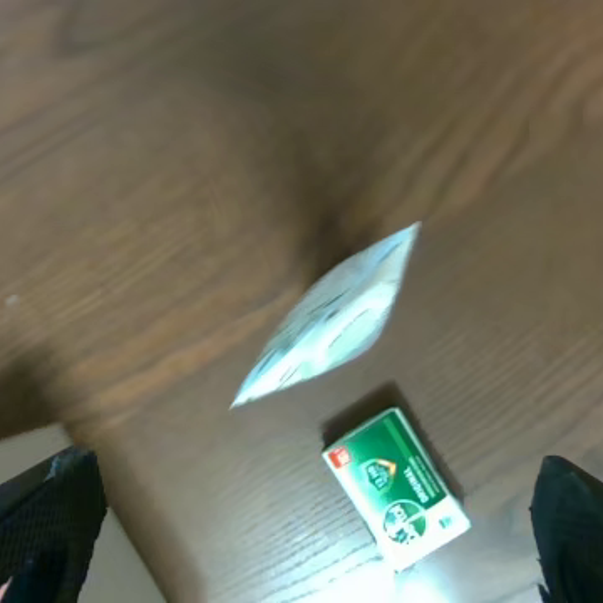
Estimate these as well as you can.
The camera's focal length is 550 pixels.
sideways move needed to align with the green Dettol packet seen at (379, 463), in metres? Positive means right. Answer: 0.041
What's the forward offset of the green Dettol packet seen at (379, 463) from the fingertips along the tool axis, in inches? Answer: 7.5
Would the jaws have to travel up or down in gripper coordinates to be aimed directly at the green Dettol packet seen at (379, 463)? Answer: down
